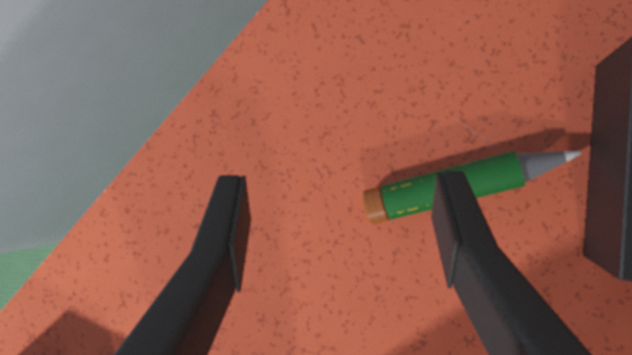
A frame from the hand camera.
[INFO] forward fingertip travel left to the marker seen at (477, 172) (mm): 89
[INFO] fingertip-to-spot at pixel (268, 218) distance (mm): 157
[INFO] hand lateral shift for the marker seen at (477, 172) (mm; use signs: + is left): -63
